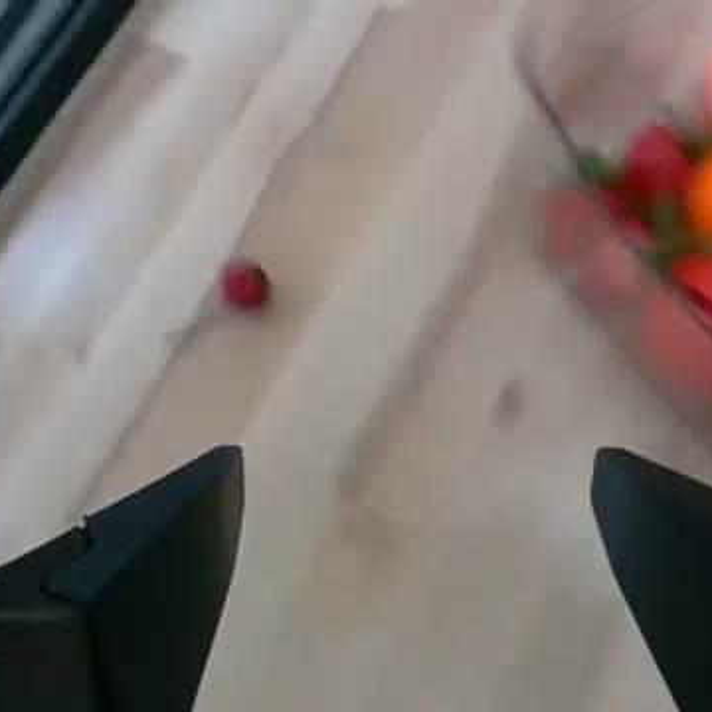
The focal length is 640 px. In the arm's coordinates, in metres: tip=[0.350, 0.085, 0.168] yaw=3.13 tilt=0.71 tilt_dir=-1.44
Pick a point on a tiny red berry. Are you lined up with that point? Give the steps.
Tiny red berry: pixel (248, 287)
Where the gripper would land if lowered vertically: (436, 544)
Offset right in the image ≈ -0.080 m
Offset up in the image ≈ 0.111 m
Image right, in the arm's axes = (cos(yaw), sin(yaw)) = (cos(3.13), sin(3.13)) = (-1.000, 0.012)
Image up, in the arm's axes = (-sin(yaw), cos(yaw)) = (-0.012, -1.000)
Move = offset right × image right + offset up × image up = -0.080 × (-1.000, 0.012) + 0.111 × (-0.012, -1.000) = (0.079, -0.112) m
Goal = tip + move = (0.350, 0.085) + (0.079, -0.112) = (0.429, -0.027) m
Length of the move = √(0.079² + (-0.112)²) = 0.137 m
Lined up (within 0.02 m)? 0.137 ≥ 0.02, so no
